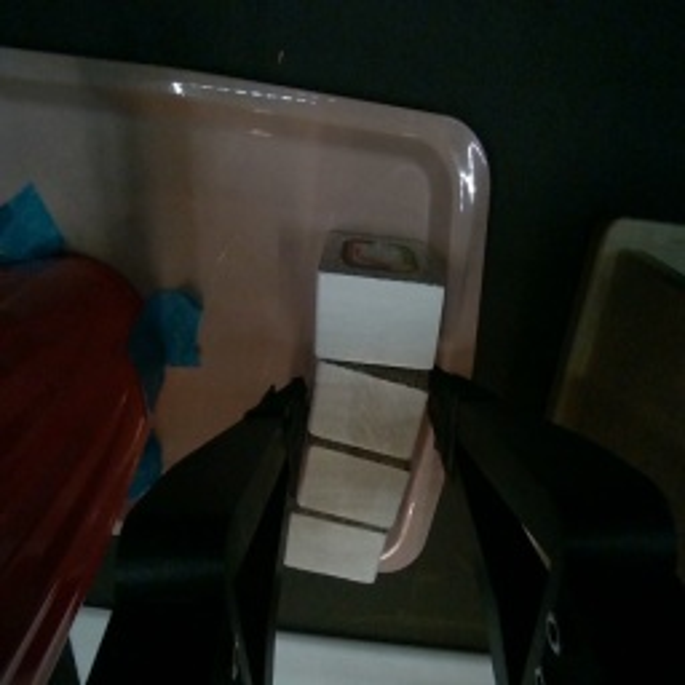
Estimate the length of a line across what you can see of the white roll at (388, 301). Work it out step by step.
Physical size ≈ 3.5 cm
Opposite edges: (319, 296), (439, 306)
Size in the image = √((439 - 319)² + (306 - 296)²) = 120 px
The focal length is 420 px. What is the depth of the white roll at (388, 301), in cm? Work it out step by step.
Distance from the camera = focal length · physical size / size in the image = 420 · 3.5 / 120 = 12.2 cm
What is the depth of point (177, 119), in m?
0.14
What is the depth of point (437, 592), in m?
0.21
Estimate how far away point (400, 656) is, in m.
0.23
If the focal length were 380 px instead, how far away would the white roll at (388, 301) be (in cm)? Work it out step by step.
Distance from the camera = focal length · physical size / size in the image = 380 · 3.5 / 120 = 11.1 cm
